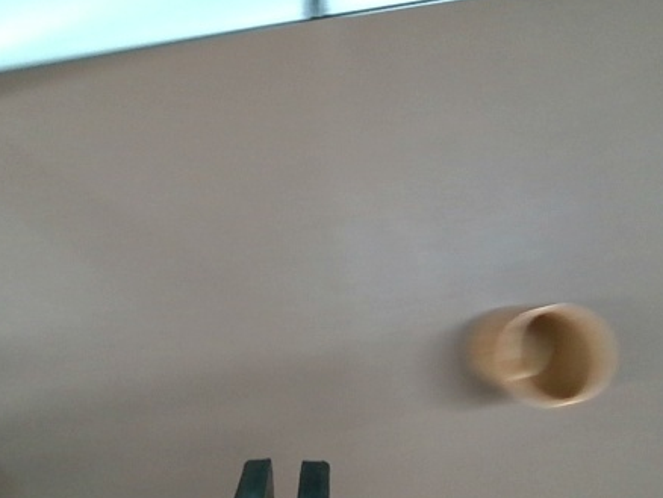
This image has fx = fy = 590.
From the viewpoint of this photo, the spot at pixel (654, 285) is 590 millimeters away.
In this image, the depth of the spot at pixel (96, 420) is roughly 594 millimeters.
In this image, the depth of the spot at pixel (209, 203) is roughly 613 millimeters.
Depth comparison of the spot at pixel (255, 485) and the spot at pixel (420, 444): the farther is the spot at pixel (420, 444).
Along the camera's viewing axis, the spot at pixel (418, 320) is 594 millimeters out.
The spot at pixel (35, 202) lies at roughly 619 millimeters from the camera.
